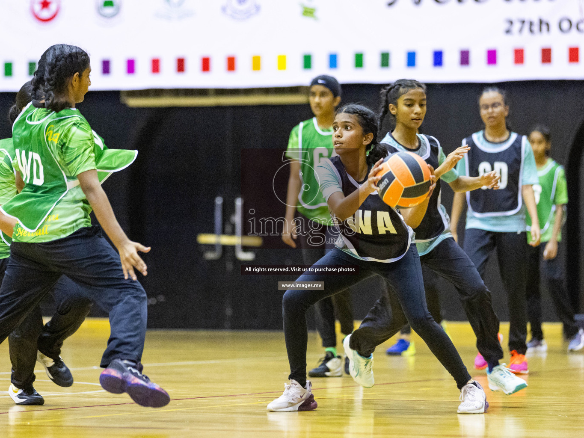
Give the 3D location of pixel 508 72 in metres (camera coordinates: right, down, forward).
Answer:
(2.00, -1.36, 14.43)

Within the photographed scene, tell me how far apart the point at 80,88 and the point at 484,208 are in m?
4.88

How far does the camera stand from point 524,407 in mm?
7416

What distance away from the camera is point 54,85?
6.58 metres

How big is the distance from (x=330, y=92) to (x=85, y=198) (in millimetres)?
4376

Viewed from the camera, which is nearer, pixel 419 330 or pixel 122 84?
pixel 419 330

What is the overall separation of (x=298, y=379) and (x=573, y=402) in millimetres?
1481

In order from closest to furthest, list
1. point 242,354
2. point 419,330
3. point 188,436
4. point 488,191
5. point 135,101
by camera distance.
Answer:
point 188,436 < point 419,330 < point 488,191 < point 242,354 < point 135,101

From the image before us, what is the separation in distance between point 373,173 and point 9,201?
1672 millimetres

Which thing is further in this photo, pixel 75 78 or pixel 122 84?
pixel 122 84

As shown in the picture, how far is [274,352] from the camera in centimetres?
1379

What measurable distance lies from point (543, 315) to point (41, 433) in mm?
11499

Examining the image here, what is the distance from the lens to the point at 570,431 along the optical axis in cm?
607

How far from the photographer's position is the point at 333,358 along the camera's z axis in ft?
34.2

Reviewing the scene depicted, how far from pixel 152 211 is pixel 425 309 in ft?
39.2

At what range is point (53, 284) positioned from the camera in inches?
270

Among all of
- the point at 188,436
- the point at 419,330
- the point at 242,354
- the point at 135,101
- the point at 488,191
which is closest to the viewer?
the point at 188,436

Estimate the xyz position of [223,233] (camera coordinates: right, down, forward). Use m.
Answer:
(-0.80, 0.17, 18.38)

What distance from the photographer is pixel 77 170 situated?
20.6 feet

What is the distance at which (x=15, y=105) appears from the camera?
812 centimetres

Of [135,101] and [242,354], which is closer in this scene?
[242,354]

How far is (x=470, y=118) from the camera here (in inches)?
670

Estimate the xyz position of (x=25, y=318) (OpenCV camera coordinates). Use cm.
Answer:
(-131, 49, 768)
